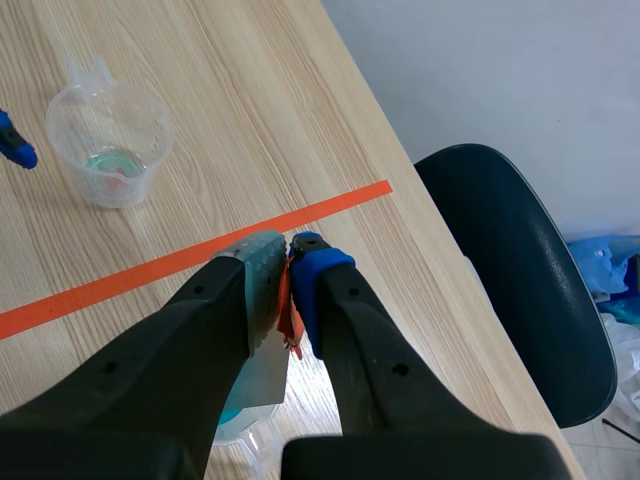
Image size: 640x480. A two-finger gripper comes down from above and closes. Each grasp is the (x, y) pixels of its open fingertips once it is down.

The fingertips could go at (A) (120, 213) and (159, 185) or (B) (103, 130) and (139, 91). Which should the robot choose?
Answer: B

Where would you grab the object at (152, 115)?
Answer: [[35, 135], [79, 137]]

